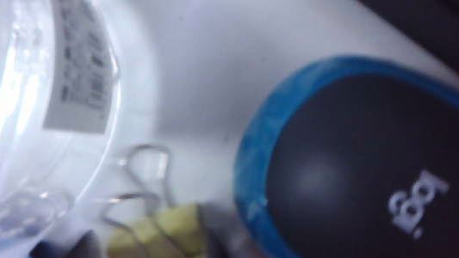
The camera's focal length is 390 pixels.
Prompt: Find the depth of the pale-yellow clip at pixel [156, 239]. (Unit: centimeters) Round it. Tell me briefly.
Response: 11 cm or so.

Prompt: In the hand cam, gripper up or down to aim squarely at the pale-yellow clip at pixel [156, 239]? Tell me briefly.
Response: Camera frame says down.

